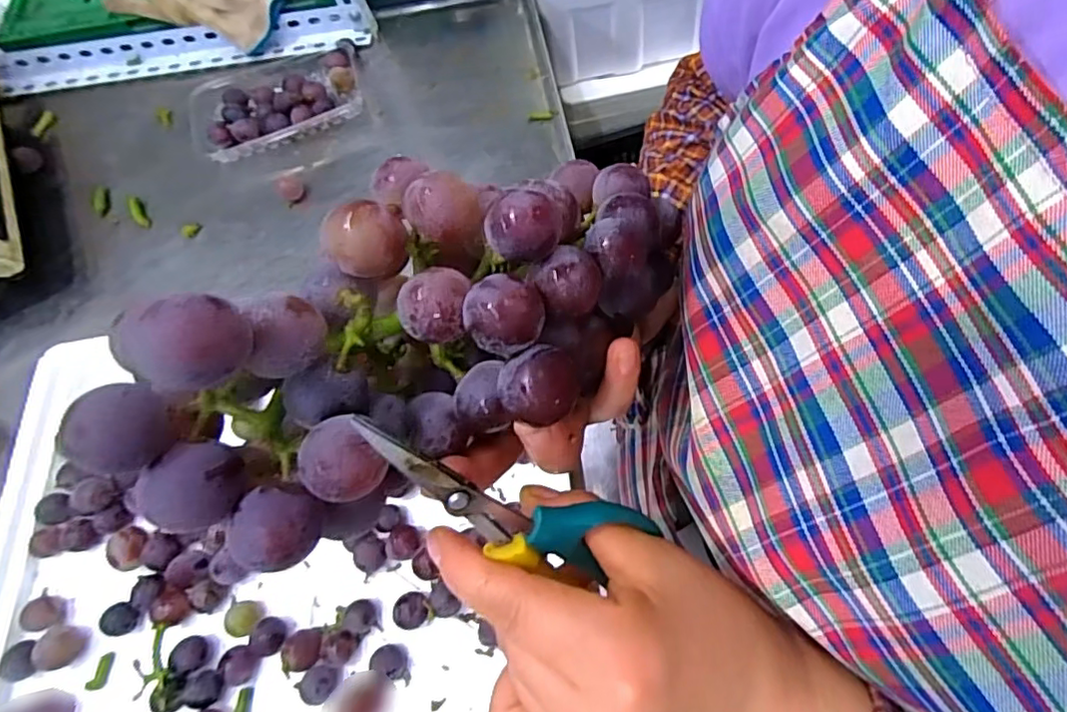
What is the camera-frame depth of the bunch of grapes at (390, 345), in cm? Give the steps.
Edge pixels: (75, 514), (662, 199)
Physical span parallel to the image plane ≈ 22.8 cm
Span in the image = √((662 - 75)² + (514 - 199)²) = 666 px
Focal length ≈ 580 px
Depth = focal length · physical span / span in the image = 580 · 22.8 / 666 = 19.9 cm
